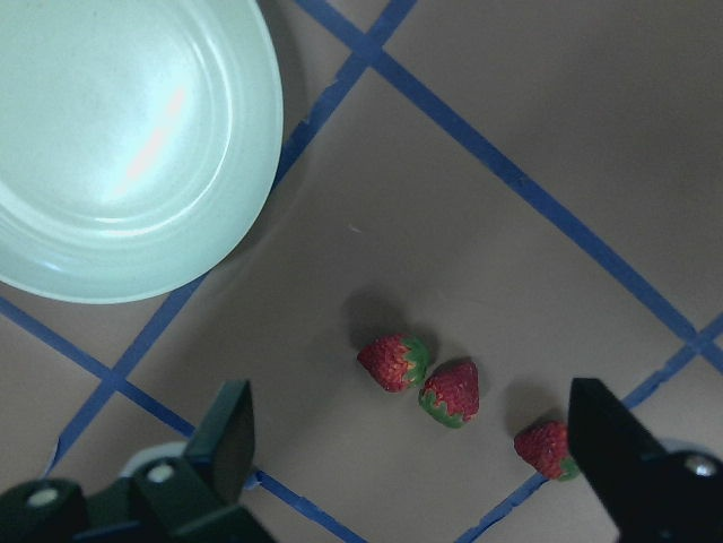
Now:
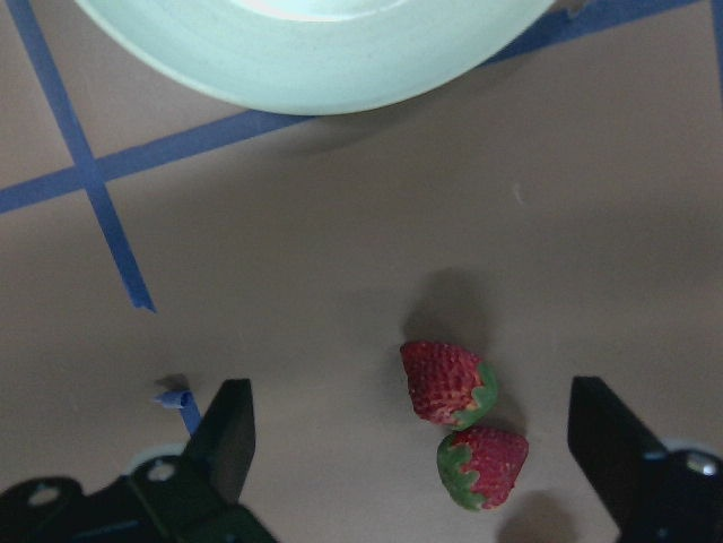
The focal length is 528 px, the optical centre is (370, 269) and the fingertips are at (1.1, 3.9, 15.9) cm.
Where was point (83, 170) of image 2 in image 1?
[108, 380]
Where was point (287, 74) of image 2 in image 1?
[180, 257]
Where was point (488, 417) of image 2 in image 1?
[440, 364]
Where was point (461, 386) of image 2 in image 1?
[396, 359]
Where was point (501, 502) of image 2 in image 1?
[475, 410]
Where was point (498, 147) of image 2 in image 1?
[324, 212]
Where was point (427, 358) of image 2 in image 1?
[370, 355]
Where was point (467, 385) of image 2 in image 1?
[398, 356]
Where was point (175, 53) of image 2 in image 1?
[115, 287]
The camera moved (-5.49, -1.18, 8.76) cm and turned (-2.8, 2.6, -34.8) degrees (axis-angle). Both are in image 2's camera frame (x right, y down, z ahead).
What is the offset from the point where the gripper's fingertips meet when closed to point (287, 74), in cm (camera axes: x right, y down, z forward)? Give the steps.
Same point in image 1: (180, 257)
Lens distortion: small
With the camera's turn undone = (180, 257) rotated by (2.8, -2.6, 34.8) degrees = (202, 116)
Parallax in x = 202 − 287 = -85 px
Pixels from centre = 202 − 370 = -168 px
Depth = (focal length × move right − pixels from centre × move ahead) ÷ parallax = (528 × (-5.49) − (-168) × 8.76) ÷ (-85) = (-2898.72 − (-1471.68)) ÷ (-85) = -1427.04 ÷ (-85) = 16.8 cm
Right of the camera = (x − centre x) × depth ÷ focal length = (287 − 370) × 16.8 ÷ 528 = -2.6 cm
Down from the camera = (y − centre y) × depth ÷ focal length = (74 − 269) × 16.8 ÷ 528 = -6.2 cm
Offset = (right, down, depth) − fingertips = (-2.6, -6.2, 16.8) − (1.1, 3.9, 15.9) = (-3.7, -10.1, 0.9) cm
Is that point where the fingertips would close? no
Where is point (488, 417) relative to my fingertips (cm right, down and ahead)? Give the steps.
Same point in image 1: (440, 364)
Lens distortion: small
With the camera's turn undone = (440, 364) rotated by (2.8, -2.6, 34.8) degrees = (358, 355)
Parallax in x = 358 − 488 = -130 px
Pixels from centre = 358 − 370 = -12 px
Depth = (focal length × move right − pixels from centre × move ahead) ÷ parallax = (528 × (-5.49) − (-12) × 8.76) ÷ (-130) = (-2898.72 − (-105.12)) ÷ (-130) = -2793.6 ÷ (-130) = 21.5 cm
Right of the camera = (x − centre x) × depth ÷ focal length = (488 − 370) × 21.5 ÷ 528 = 4.8 cm
Down from the camera = (y − centre y) × depth ÷ focal length = (417 − 269) × 21.5 ÷ 528 = 6.0 cm
Offset = (right, down, depth) − fingertips = (4.8, 6.0, 21.5) − (1.1, 3.9, 15.9) = (3.7, 2.1, 5.6) cm
Is that point where the fingertips would close? no
